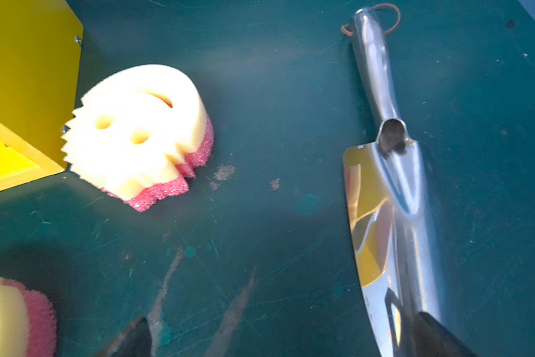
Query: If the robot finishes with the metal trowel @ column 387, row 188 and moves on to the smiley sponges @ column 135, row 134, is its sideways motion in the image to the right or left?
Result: left
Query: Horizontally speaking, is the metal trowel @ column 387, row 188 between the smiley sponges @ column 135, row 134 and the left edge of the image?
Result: no
